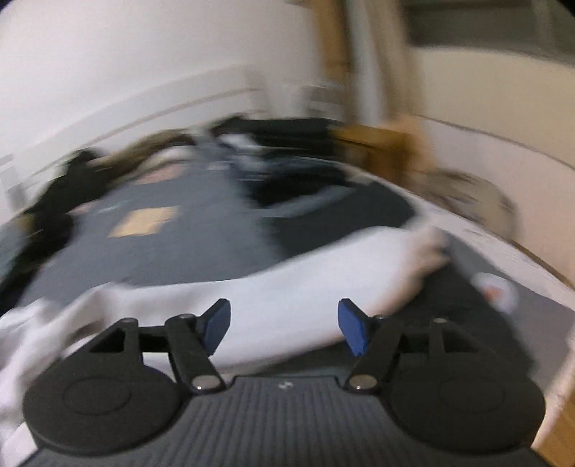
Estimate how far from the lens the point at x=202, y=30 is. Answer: 1.332 metres
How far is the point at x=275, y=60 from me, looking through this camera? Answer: 1.603 metres
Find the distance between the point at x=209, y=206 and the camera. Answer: 0.776 metres
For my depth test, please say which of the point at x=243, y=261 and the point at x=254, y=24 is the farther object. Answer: the point at x=254, y=24
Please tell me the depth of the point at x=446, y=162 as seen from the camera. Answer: 1.112 metres
